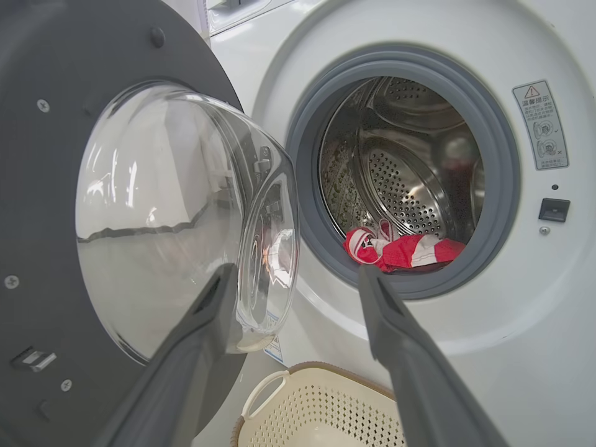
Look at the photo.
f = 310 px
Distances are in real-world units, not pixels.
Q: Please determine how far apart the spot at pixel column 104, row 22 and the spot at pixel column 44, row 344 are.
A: 24 cm
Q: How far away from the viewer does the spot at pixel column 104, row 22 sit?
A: 24 cm
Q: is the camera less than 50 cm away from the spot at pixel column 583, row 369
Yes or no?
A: yes
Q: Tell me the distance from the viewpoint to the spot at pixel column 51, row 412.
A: 17 cm
